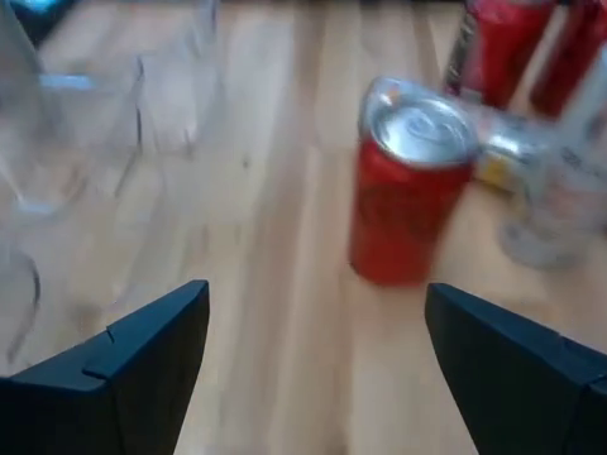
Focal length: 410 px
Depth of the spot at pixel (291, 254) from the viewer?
around 31.5 centimeters
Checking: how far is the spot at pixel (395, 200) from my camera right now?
around 22.3 centimeters
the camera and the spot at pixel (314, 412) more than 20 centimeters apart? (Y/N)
Y
